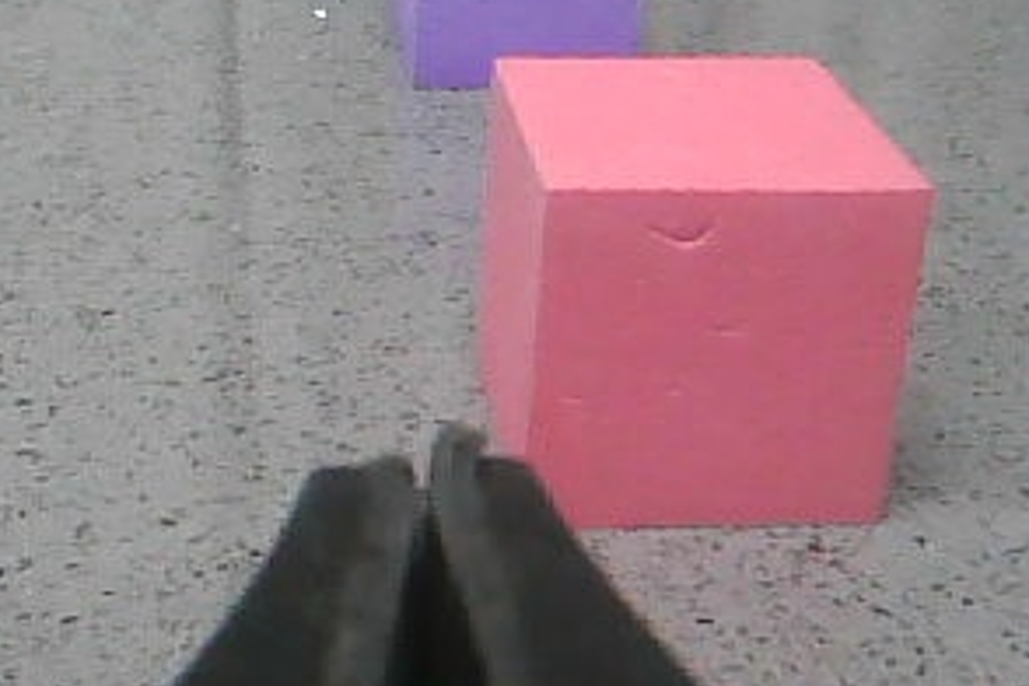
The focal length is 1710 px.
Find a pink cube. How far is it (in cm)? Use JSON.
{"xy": [705, 222], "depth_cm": 25.4}
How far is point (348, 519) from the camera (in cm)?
10.9
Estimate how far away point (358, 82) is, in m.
0.467
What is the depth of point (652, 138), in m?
0.271
